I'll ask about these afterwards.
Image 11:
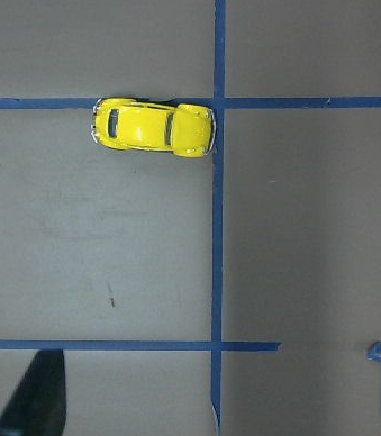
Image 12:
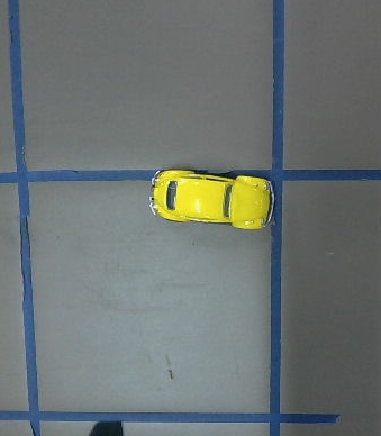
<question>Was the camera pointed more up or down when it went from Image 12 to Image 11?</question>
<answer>down</answer>
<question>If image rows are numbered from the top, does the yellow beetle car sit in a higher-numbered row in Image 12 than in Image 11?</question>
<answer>yes</answer>
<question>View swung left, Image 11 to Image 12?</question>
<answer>yes</answer>
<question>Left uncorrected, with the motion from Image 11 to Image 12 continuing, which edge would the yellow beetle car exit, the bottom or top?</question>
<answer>bottom</answer>
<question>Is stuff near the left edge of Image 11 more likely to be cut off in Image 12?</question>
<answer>no</answer>
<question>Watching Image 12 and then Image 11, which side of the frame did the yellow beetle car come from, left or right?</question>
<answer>right</answer>
